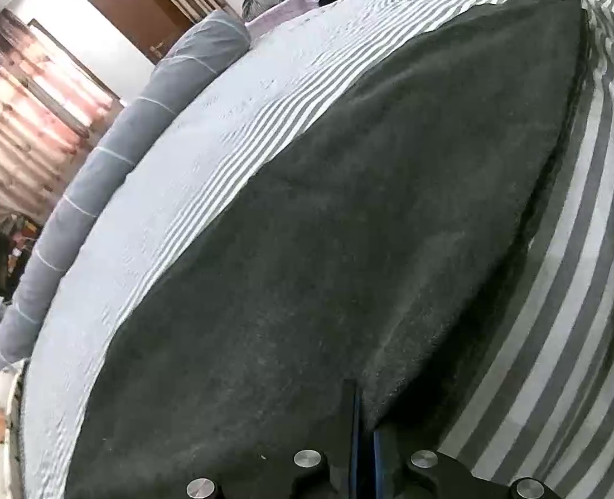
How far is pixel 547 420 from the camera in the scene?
90 mm

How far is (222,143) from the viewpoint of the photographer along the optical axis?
428mm

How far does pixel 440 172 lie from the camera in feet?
0.50

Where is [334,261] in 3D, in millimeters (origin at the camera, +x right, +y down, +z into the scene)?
(13, 5, 154)

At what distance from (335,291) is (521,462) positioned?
103 millimetres

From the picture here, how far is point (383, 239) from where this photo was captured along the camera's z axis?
147 mm

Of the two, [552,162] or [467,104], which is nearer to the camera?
[552,162]

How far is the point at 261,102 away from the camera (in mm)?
444

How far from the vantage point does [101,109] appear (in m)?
2.72

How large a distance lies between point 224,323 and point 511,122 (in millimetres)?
184

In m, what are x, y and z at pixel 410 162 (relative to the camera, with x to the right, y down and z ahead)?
(0.050, -0.045, 0.164)

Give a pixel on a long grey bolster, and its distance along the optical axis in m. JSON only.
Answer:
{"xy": [126, 145], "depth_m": 0.923}

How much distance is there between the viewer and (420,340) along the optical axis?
11.0 centimetres

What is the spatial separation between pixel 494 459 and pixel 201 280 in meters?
0.18

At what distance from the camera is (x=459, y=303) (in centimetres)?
11.0

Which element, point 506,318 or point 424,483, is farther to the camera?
point 506,318

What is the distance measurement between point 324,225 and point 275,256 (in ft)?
0.10

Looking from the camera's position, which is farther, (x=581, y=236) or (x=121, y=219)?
(x=121, y=219)
